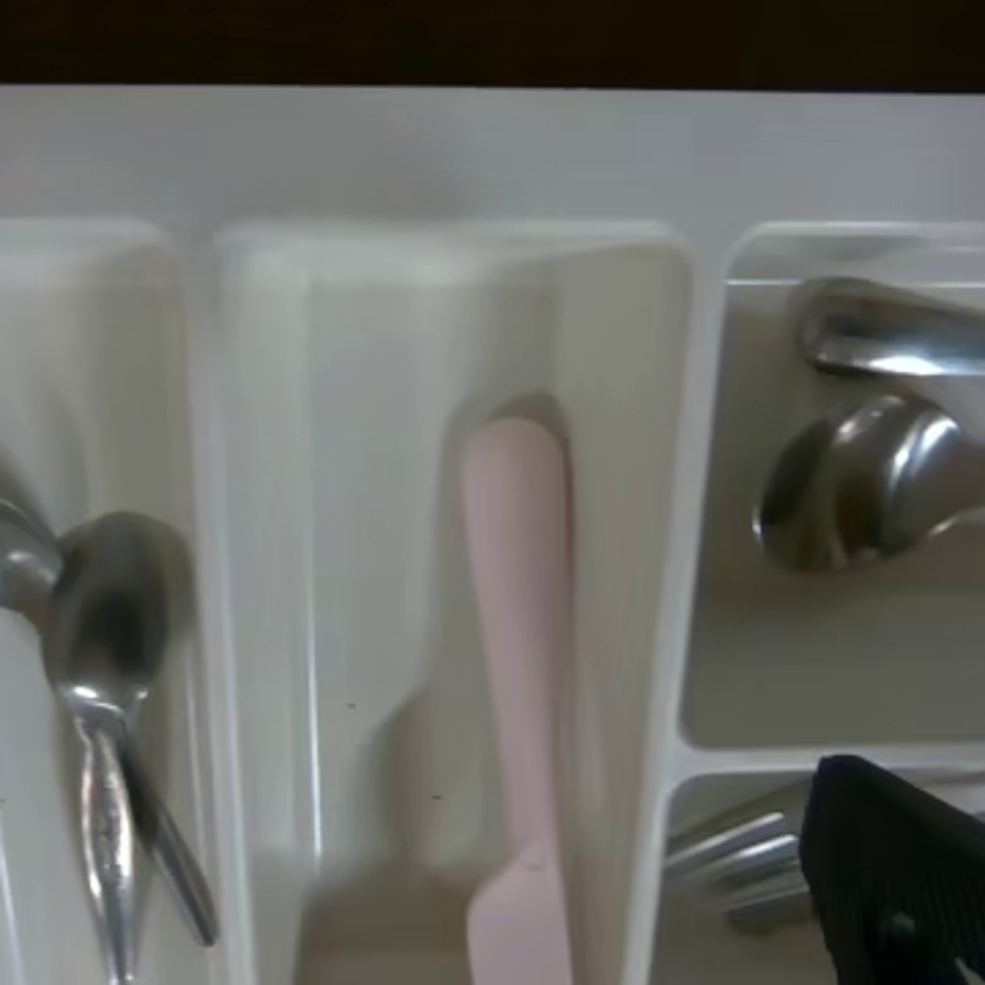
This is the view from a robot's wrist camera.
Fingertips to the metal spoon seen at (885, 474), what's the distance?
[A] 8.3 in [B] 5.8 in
B
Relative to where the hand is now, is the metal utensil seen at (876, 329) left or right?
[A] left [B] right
B
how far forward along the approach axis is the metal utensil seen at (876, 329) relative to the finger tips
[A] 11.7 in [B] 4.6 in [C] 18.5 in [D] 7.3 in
B
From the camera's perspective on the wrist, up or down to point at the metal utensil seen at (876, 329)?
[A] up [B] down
A
